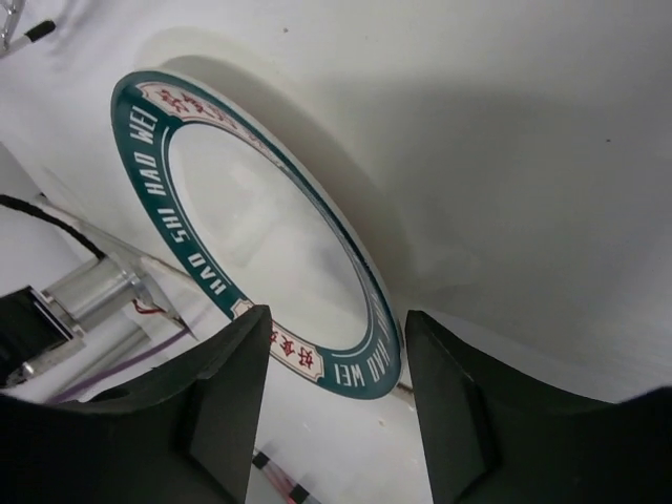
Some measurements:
Measured from the camera, point (589, 355) is 114 millimetres away.
Looking through the camera, point (288, 86) is about 125 millimetres away.
In this image, the depth of point (201, 400) is roughly 75 millimetres.
From point (381, 355) to point (353, 51) it is 121 millimetres.
